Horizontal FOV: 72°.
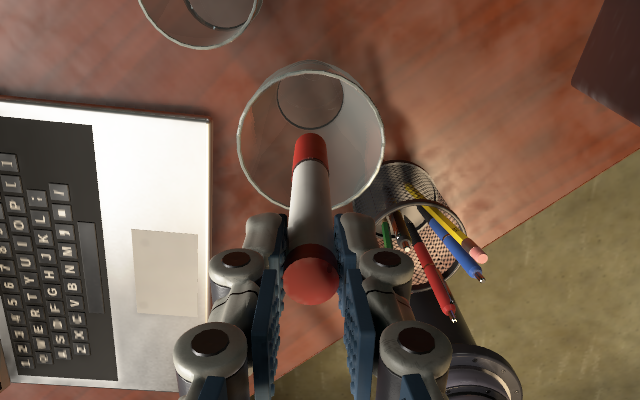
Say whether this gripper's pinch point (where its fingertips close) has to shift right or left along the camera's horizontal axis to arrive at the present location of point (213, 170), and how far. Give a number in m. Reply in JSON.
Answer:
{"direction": "left", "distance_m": 0.098}

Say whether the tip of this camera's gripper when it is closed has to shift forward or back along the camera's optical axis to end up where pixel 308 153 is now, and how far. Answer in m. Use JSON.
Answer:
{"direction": "forward", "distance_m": 0.077}

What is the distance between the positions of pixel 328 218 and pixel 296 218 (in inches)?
0.46

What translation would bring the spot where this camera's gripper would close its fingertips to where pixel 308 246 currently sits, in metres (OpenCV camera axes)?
(-0.001, -0.008, -0.003)

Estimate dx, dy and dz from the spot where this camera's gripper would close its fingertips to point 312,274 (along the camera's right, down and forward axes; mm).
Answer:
(0, 0, -6)

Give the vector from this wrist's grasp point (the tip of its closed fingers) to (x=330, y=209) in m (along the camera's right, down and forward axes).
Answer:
(0.007, -0.018, 0.032)

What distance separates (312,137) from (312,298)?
123 mm

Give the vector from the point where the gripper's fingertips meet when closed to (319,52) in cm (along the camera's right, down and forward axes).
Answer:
(0.2, -14.7, 24.0)

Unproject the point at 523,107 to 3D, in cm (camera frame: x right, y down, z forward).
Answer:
(18.4, -8.4, 40.2)

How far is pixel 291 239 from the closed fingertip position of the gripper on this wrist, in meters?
0.013

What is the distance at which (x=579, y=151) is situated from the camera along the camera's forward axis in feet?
1.379

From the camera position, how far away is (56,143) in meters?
0.389

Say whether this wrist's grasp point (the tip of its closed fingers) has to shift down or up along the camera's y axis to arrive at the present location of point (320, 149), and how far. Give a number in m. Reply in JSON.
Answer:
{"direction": "up", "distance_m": 0.048}

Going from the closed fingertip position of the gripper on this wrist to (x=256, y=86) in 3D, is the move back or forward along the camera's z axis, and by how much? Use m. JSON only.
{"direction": "forward", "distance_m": 0.250}

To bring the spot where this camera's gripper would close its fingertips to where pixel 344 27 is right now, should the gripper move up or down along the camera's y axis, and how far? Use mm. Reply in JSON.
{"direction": "up", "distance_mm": 166}

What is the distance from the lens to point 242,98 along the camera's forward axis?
0.393 metres

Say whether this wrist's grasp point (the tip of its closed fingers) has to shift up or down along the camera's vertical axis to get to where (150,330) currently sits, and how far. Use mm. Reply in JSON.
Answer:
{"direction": "down", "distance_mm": 118}

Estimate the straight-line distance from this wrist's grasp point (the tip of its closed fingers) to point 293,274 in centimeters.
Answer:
0.8

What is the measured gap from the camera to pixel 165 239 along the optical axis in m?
0.431
